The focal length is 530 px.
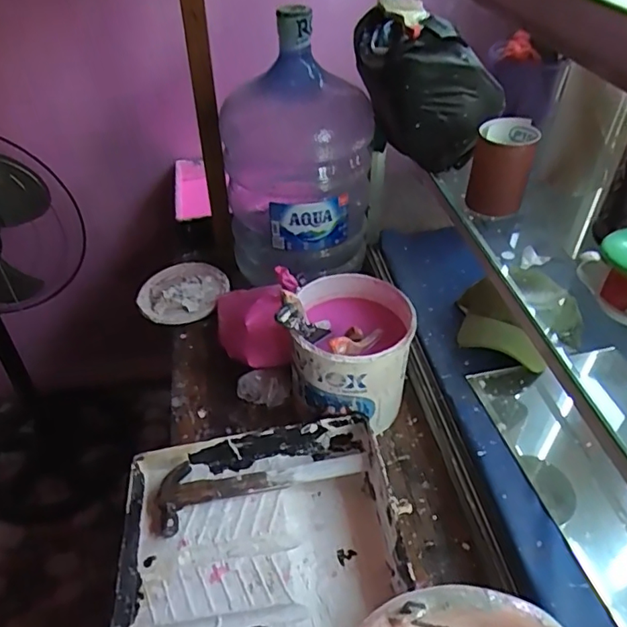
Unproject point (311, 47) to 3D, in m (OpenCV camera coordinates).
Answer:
(-0.003, -0.408, 0.818)

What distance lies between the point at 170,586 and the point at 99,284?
127.2 cm

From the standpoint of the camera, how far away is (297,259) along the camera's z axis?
96.7 cm

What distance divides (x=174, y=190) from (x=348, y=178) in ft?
2.152

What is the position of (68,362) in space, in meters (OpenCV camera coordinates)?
(-0.911, 0.183, 1.963)

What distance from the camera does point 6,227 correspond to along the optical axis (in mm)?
1389

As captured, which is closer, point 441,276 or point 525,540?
point 525,540

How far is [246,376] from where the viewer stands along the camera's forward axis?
0.847 meters

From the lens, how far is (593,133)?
26.64 inches

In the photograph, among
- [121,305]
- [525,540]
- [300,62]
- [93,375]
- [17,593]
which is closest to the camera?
[525,540]

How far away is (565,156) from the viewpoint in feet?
2.331

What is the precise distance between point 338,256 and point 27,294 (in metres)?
0.950

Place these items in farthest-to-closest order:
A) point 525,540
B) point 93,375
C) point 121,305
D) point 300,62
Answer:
1. point 93,375
2. point 121,305
3. point 300,62
4. point 525,540

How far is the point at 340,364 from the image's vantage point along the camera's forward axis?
696 mm

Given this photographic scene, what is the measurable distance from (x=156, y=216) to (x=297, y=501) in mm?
1030

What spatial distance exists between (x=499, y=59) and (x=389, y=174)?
1.303 ft

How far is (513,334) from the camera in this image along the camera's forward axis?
0.834 m

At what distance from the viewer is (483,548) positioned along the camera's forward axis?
65.6cm

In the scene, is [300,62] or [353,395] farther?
[300,62]

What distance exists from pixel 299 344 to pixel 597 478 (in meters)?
0.776

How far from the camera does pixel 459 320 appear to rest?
98.5 centimetres

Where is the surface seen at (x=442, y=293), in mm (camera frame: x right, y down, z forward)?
(244, -38, 1019)

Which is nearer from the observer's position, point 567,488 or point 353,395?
point 353,395
